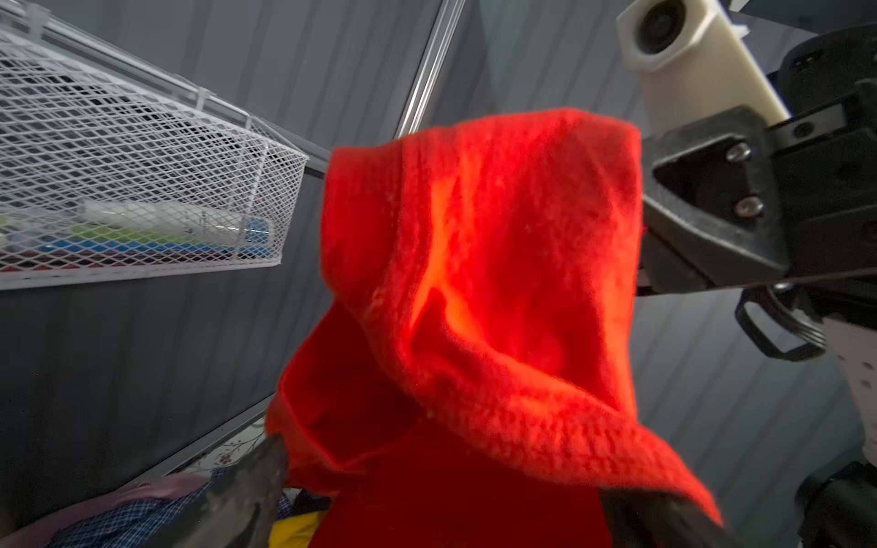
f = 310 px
Suppose someone pokes the cloth at (x=175, y=486) so it slides left in the picture; does it go toward the centre or away from the centre of the frame?
=> away from the centre
A vertical line starts at the photo's centre and slides sideways. To cross the yellow garment at (x=299, y=524) before reaching a side edge, which way should it slide, left or right?
=> left
Suppose a fan blew on the cloth at (x=175, y=486) from the side that faces the centre of the picture. Which way would it get pushed, left or right?
=> left
